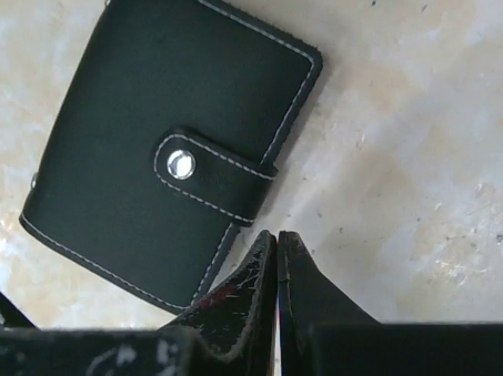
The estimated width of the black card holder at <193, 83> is 8.2 centimeters.
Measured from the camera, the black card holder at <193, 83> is 16.4 centimeters away.
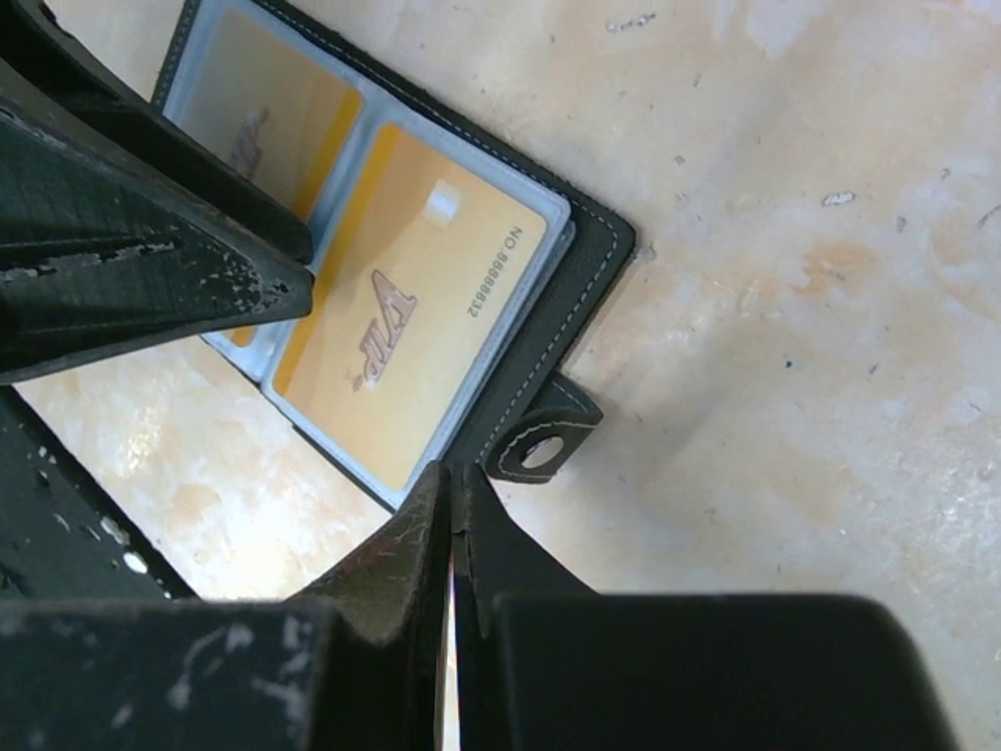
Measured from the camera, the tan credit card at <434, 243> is 17.7 centimeters away.
